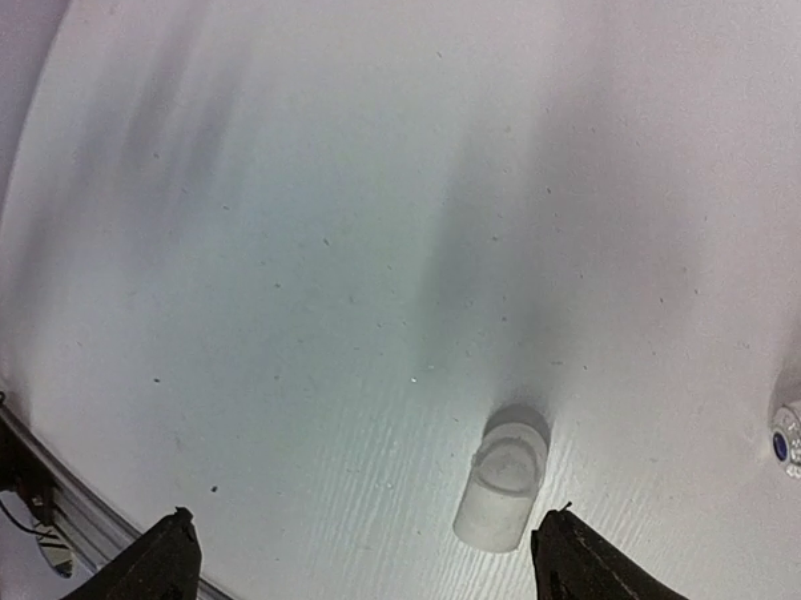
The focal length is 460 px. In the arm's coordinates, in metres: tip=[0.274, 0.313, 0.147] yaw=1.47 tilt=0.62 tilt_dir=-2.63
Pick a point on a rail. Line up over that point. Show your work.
Rail: at (99, 523)
Going straight down, the gripper lands at: (480, 415)
Gap right in the picture ≈ -0.348 m
Gap up in the picture ≈ -0.144 m
Picture right, in the arm's axes = (cos(yaw), sin(yaw)) = (cos(1.47), sin(1.47)) = (0.101, 0.995)
Picture up, in the arm's axes = (-sin(yaw), cos(yaw)) = (-0.995, 0.101)
Move = gap right × picture right + gap up × picture up = -0.348 × (0.101, 0.995) + (-0.144) × (-0.995, 0.101) = (0.108, -0.361) m
New position = tip + move = (0.274, 0.313) + (0.108, -0.361) = (0.382, -0.048) m
Distance to move = √(0.108² + (-0.361)²) = 0.377 m
Lined up before moving (within 0.02 m)? 0.377 ≥ 0.02, so no
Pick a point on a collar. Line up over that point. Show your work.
Collar: at (500, 491)
Going straight down, the gripper lands at: (480, 415)
Gap right in the picture ≈ 0.018 m
Gap up in the picture ≈ -0.022 m
Picture right, in the arm's axes = (cos(yaw), sin(yaw)) = (cos(1.47), sin(1.47)) = (0.101, 0.995)
Picture up, in the arm's axes = (-sin(yaw), cos(yaw)) = (-0.995, 0.101)
Move = gap right × picture right + gap up × picture up = 0.018 × (0.101, 0.995) + (-0.022) × (-0.995, 0.101) = (0.024, 0.016) m
New position = tip + move = (0.274, 0.313) + (0.024, 0.016) = (0.298, 0.329) m
Distance to move = √(0.024² + 0.016²) = 0.029 m
Lined up before moving (within 0.02 m)? 0.029 ≥ 0.02, so no
